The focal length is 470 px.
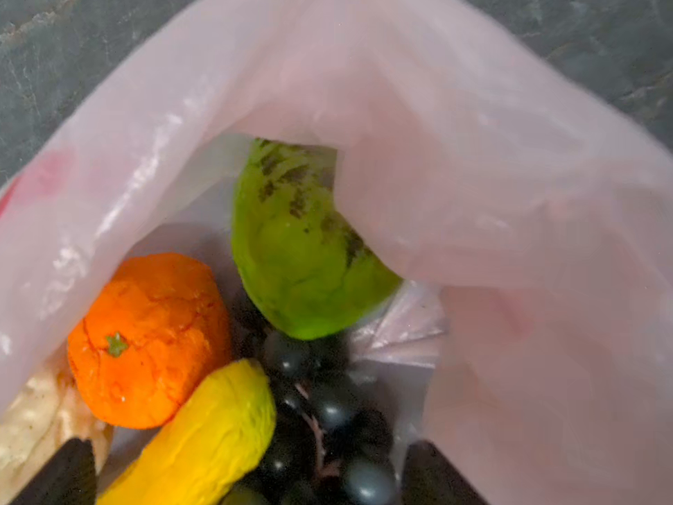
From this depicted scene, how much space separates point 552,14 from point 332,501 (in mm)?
183

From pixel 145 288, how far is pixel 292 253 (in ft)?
0.241

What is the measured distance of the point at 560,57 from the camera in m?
0.185

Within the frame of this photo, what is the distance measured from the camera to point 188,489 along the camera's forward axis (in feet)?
0.539

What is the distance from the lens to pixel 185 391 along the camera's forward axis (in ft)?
0.566

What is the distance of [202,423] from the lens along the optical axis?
0.154m

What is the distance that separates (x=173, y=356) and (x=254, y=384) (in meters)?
0.038

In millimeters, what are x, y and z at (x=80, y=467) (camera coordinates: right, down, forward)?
(-48, 37, 84)

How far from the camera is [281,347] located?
0.561ft

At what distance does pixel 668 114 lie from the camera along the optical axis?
6.99 inches

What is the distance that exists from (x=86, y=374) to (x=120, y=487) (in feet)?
0.147

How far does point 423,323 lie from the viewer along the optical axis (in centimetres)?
19.0

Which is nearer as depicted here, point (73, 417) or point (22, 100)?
point (73, 417)

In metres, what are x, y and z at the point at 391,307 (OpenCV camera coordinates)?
(0.019, 0.019, 0.194)

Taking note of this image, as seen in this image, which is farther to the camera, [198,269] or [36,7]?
[36,7]

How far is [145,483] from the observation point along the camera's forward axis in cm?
17.5
